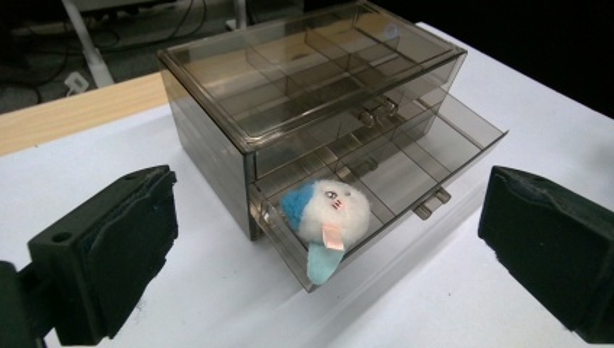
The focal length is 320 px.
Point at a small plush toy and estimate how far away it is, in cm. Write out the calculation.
Position in the image: (325, 208)
Edges: (301, 239), (368, 212)
Span in pixels = √((368 − 301)² + (239 − 212)²) = 72 px
Actual span ≈ 4.6 cm
Distance = focal length × actual span / span in pixels = 320 × 4.6 / 72 = 20.4 cm
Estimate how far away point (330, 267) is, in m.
0.173
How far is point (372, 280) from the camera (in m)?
0.243
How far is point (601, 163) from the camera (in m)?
0.361
